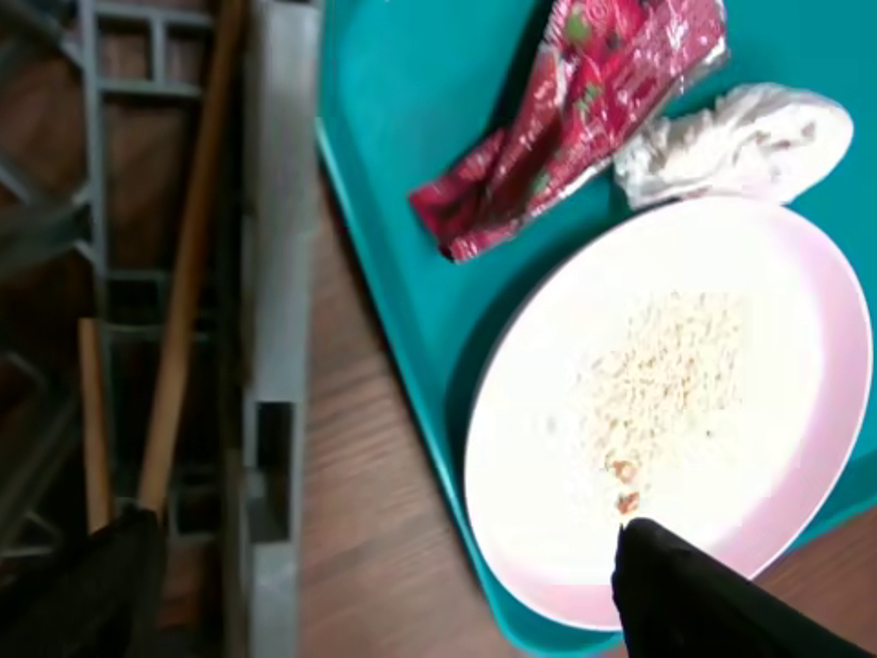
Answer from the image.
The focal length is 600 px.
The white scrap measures 1.4 inches across.
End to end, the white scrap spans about 3.1 inches.
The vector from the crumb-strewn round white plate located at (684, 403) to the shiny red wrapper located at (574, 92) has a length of 5.5 inches.
